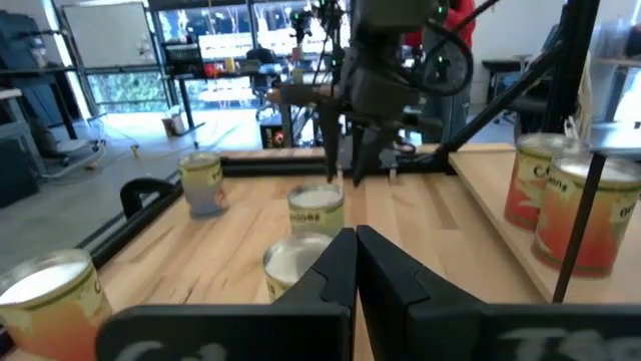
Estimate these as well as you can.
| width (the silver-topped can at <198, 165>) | 0.058 m |
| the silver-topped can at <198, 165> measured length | 0.104 m |
